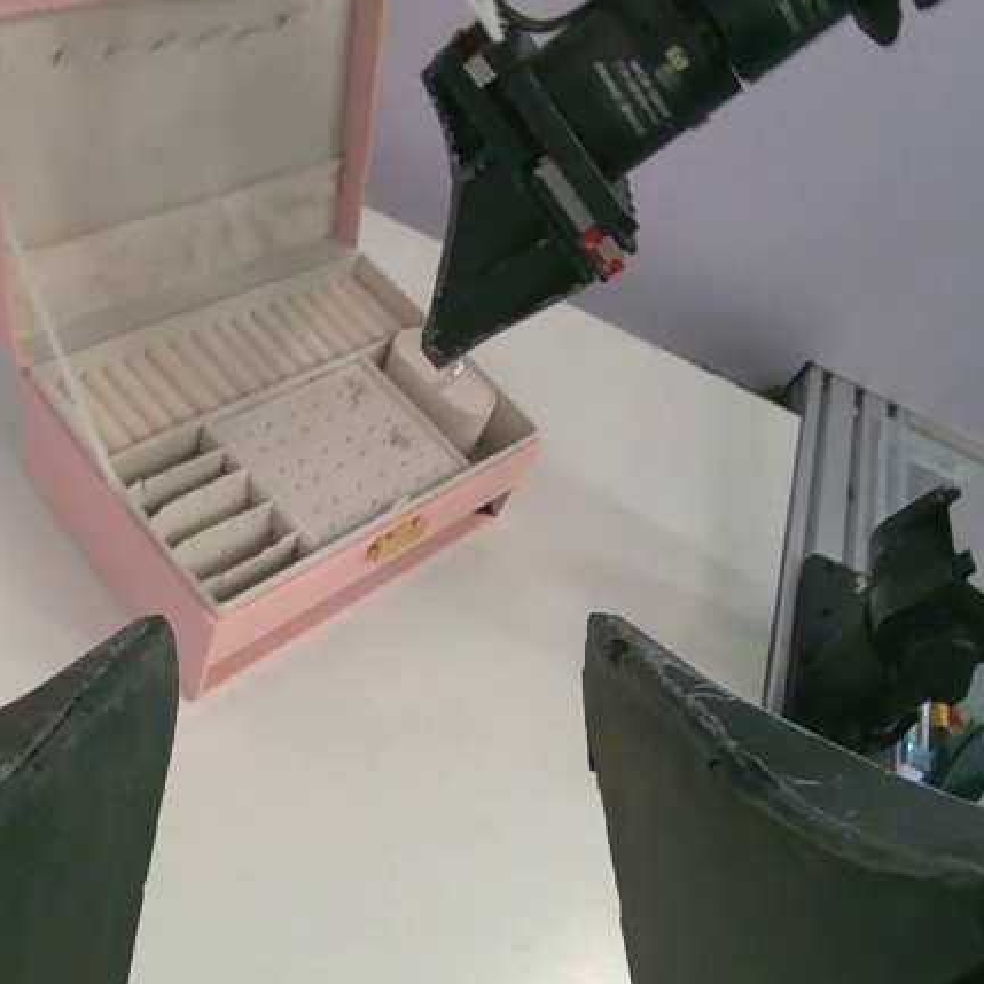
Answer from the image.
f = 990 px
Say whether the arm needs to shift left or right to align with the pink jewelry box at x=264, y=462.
Left.
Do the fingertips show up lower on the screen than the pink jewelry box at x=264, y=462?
Yes.
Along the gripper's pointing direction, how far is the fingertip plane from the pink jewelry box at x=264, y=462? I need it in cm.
26.1 cm.
